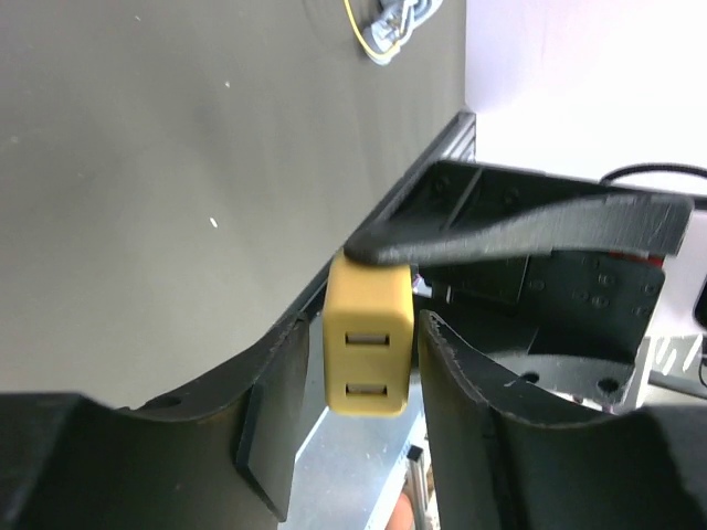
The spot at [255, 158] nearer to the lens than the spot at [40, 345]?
Nope.
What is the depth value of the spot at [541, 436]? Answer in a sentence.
The range from the camera to the spot at [541, 436] is 1.8 inches.
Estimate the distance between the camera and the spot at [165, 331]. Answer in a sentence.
The distance between the lens and the spot at [165, 331] is 10.8 inches.
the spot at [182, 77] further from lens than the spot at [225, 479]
Yep.
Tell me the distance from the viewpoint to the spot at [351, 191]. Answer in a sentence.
The distance between the camera and the spot at [351, 191] comes out to 17.7 inches.
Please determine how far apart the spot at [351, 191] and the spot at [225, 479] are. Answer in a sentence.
The spot at [351, 191] and the spot at [225, 479] are 15.8 inches apart.
